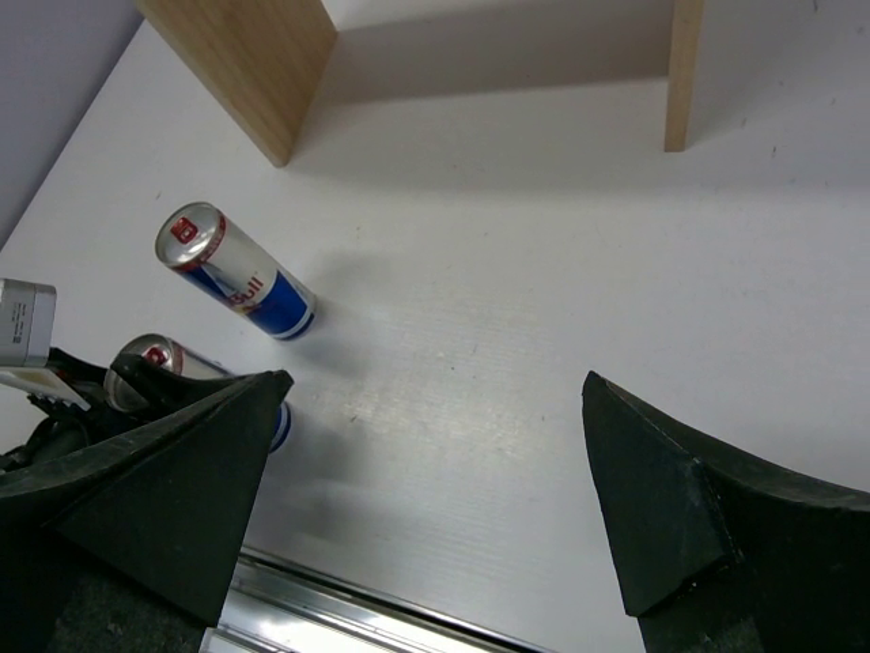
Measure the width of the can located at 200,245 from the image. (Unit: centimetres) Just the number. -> 4.8
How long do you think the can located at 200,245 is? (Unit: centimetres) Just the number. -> 13.5
